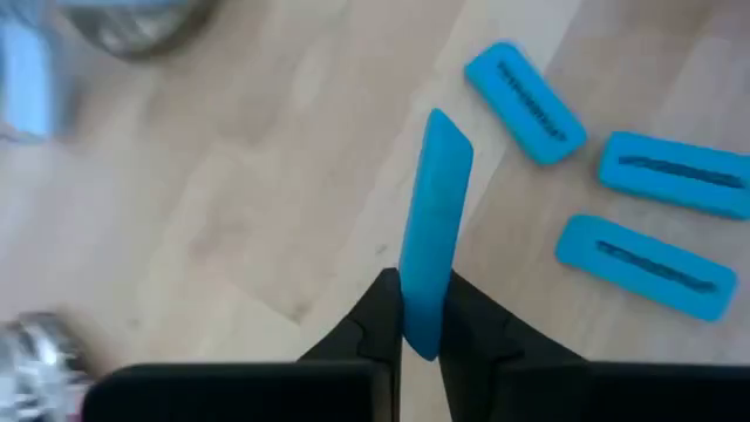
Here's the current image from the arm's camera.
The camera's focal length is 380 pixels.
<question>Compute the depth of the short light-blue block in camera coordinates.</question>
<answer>86 millimetres</answer>
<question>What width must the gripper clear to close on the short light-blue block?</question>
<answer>12 millimetres</answer>
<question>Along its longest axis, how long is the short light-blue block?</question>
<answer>52 millimetres</answer>
